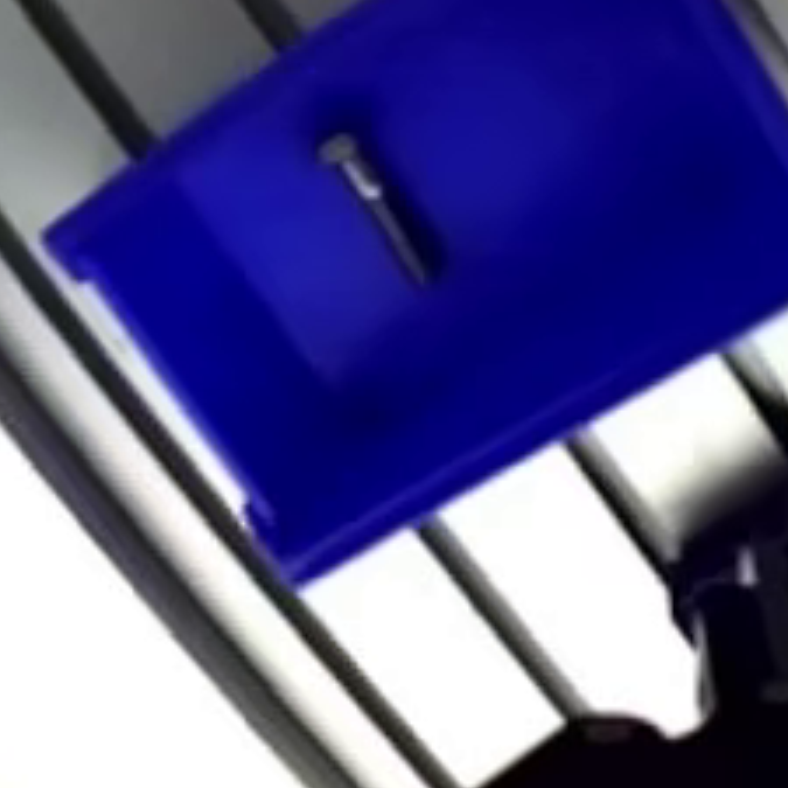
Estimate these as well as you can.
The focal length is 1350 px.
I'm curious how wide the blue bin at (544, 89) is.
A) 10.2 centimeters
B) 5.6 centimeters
A)
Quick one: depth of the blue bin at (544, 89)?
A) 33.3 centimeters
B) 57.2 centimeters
A)
